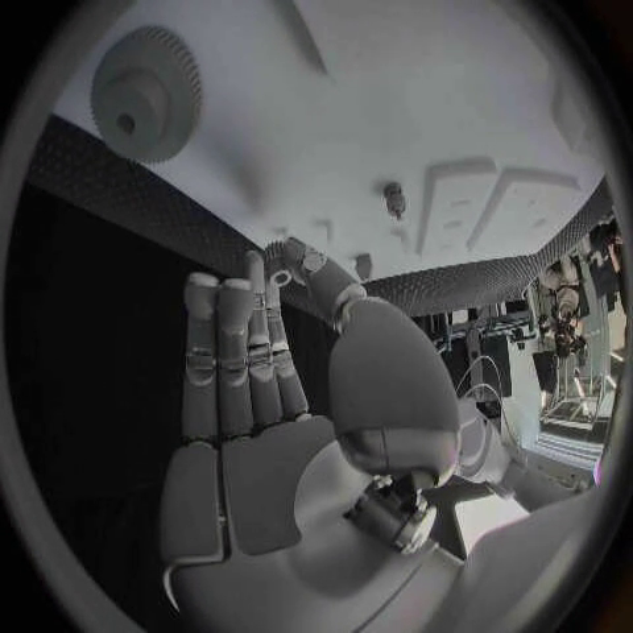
**Question:** distance camera the surface at 363,215
Report lengths in centimeters. Round it. Write numbers in words.
**Answer:** fourteen centimetres

**Question:** Estimate, in the real 3D scene, the distance from the surface at 318,166 to the surface at 251,158. Report lengths in centimeters. Round it. Write numbers in words.
**Answer:** four centimetres

**Question:** Give the depth of the surface at 251,158 relative to the camera. Report lengths in centimeters. Round it. Write numbers in words.
**Answer:** nine centimetres

